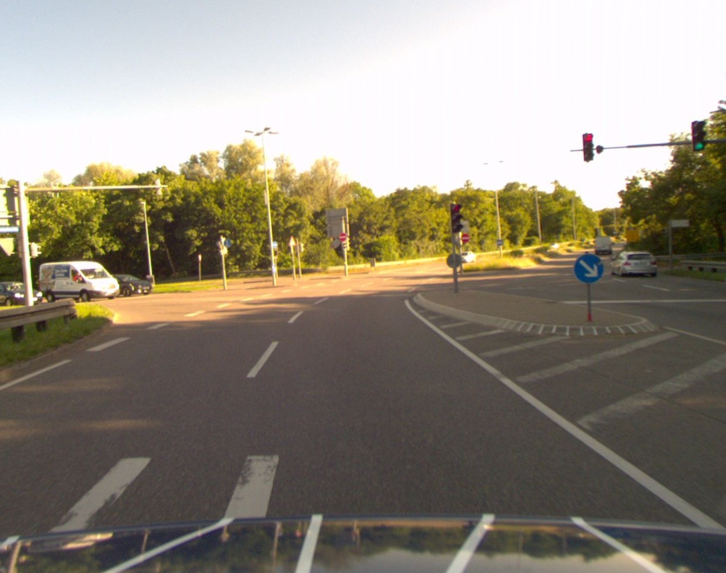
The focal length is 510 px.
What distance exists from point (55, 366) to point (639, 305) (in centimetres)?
1536

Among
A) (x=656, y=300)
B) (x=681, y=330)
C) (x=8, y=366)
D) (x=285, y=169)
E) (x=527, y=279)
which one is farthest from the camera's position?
(x=285, y=169)

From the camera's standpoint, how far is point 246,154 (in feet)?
245

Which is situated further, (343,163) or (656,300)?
(343,163)

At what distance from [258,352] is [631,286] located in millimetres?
18867

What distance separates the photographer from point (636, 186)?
57.5 metres

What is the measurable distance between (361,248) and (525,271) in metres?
32.8

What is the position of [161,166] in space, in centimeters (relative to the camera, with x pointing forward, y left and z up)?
(5581, 2350, 1388)

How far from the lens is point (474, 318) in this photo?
1252 centimetres

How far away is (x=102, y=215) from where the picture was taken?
49921mm

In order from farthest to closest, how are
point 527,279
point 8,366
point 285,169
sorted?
point 285,169
point 527,279
point 8,366

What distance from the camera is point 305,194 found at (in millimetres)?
71959

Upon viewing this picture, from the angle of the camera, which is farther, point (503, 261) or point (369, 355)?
point (503, 261)

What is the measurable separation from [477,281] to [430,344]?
2102 cm

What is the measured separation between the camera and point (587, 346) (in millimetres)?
9655

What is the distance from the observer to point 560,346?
31.5 ft

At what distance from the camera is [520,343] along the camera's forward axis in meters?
9.92

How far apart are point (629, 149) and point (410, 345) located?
52.0 feet

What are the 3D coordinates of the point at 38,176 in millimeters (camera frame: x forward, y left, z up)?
(67101, 46314, 15500)

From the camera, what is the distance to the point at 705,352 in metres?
8.84

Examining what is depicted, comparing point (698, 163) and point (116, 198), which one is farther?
point (116, 198)

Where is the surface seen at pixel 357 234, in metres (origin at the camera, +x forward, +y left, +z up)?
(74.01, 1.30, 7.66)

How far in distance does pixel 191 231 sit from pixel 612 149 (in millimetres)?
42203
